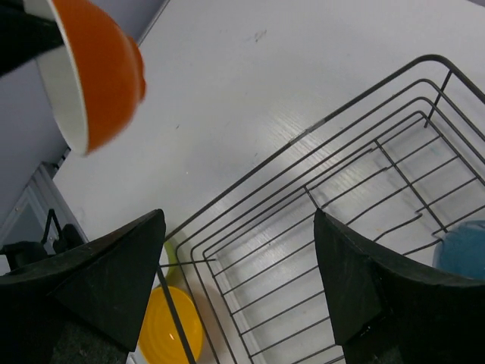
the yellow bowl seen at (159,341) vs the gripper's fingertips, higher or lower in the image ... lower
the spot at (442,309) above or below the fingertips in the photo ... below
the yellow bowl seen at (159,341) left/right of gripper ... left
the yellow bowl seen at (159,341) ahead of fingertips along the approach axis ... 0.9 in
